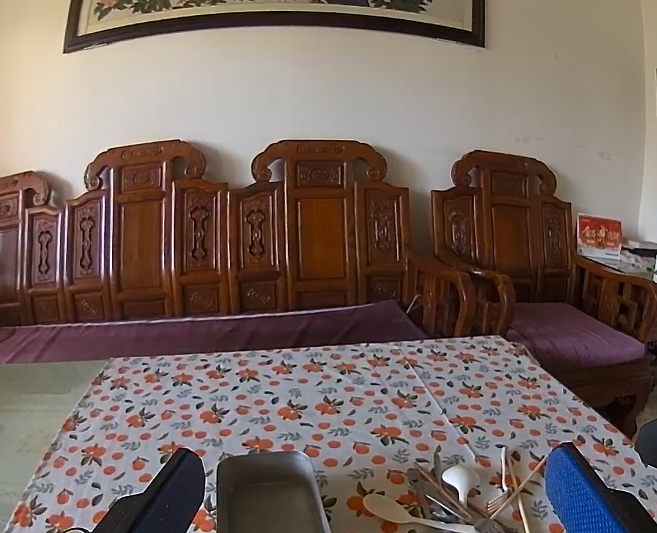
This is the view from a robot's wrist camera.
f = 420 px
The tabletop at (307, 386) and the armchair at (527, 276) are 1.30 m apart.
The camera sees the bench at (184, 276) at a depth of 1.55 m.
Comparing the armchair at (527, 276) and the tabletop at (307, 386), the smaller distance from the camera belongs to the tabletop.
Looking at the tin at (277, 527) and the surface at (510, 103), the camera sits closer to the tin at (277, 527).
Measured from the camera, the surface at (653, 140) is 1.71 m away.
